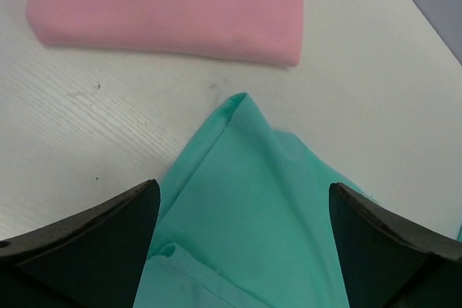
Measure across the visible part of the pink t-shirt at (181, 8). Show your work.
True size ≈ 20.6 cm
Edges: (26, 8), (302, 8)
Size in pixels = 302 - 26 = 276 px
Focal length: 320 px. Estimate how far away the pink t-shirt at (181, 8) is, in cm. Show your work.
Depth = focal length × true size / size in pixels = 320 × 20.6 / 276 = 23.9 cm
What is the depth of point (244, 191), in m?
0.29
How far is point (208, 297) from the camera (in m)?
0.26
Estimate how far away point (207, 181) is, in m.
0.27
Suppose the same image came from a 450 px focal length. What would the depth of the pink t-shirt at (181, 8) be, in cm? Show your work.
Depth = focal length × true size / size in pixels = 450 × 20.6 / 276 = 33.6 cm
